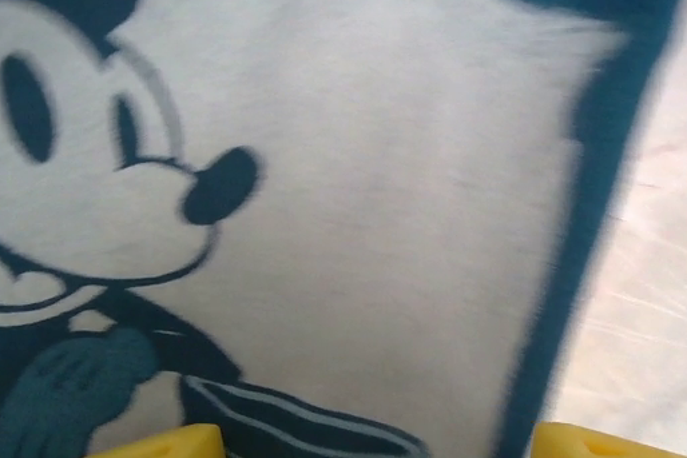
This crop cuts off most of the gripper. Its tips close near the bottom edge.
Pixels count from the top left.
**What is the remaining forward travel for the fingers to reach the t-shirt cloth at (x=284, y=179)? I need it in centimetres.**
4.0 centimetres

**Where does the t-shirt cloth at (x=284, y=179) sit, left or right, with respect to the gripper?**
Left

